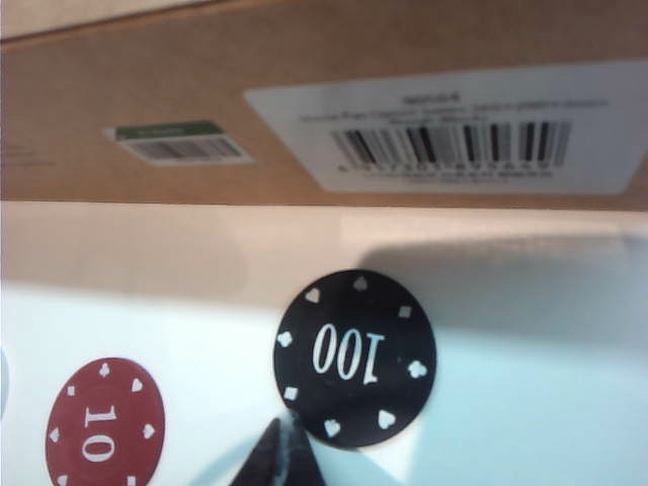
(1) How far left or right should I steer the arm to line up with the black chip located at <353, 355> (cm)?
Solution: right: 1.4 cm
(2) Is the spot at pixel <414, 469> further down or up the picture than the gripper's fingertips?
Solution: down
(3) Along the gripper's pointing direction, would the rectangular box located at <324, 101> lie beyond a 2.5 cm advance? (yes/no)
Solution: no
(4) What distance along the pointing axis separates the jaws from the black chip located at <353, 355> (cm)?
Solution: 1.6 cm
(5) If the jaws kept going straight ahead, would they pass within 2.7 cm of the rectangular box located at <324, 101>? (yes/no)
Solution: no
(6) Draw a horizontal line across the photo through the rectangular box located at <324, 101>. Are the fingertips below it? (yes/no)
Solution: yes
